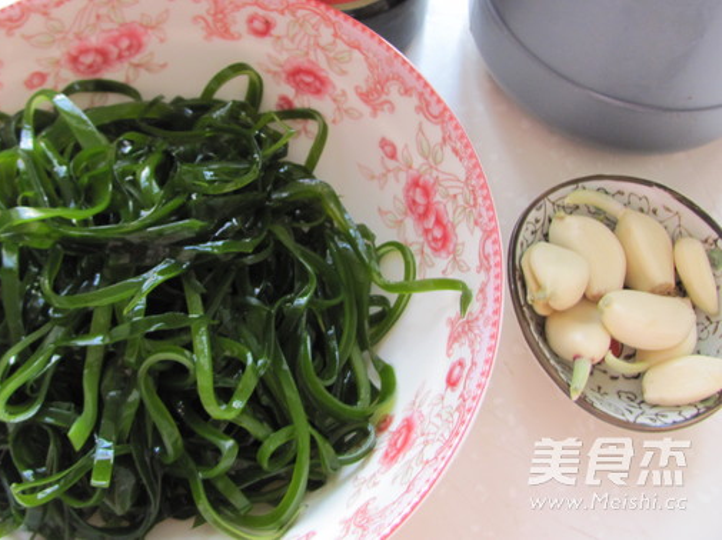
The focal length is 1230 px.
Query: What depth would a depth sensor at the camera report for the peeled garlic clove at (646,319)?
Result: 37.2 cm.
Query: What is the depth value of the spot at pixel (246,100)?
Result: 41.3 cm.
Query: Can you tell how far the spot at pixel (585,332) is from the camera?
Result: 37.5 cm.
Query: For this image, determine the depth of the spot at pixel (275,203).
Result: 38.4 cm.
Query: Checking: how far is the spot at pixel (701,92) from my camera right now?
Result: 37.8 cm.
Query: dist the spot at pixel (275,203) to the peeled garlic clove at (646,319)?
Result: 11.9 cm.
